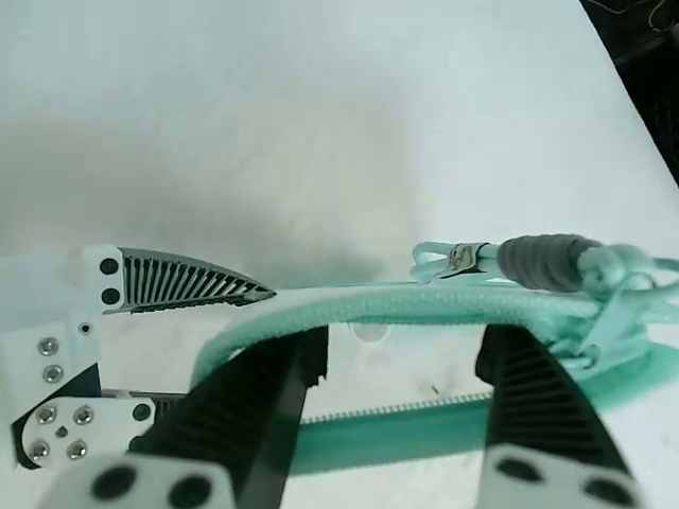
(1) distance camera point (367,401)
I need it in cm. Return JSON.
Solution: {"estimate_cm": 32.9}
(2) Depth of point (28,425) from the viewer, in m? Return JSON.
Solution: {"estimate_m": 0.147}
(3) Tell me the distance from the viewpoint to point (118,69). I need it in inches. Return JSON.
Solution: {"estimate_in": 12.3}
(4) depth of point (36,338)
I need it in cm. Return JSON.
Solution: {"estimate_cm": 14.9}
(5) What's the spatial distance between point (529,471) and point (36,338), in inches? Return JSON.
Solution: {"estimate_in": 5.7}
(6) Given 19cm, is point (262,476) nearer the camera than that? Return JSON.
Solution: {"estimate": true}
